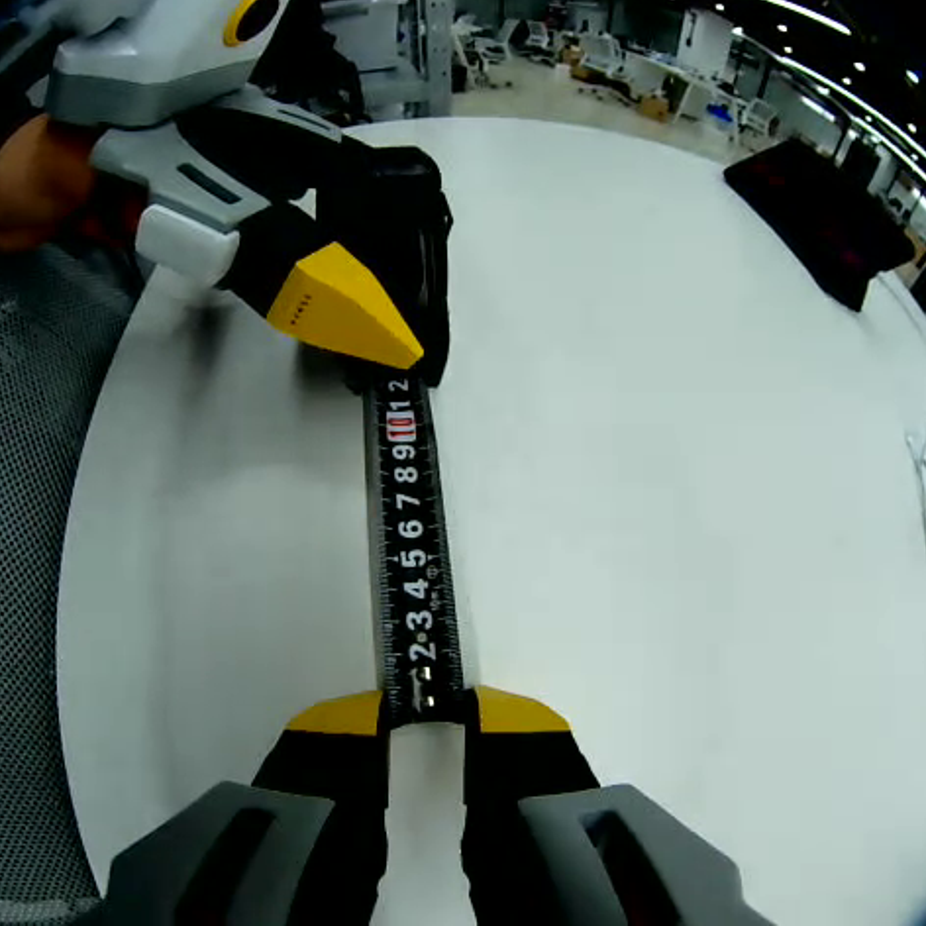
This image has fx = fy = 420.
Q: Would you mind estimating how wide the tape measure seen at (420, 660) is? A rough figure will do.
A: ~22 mm
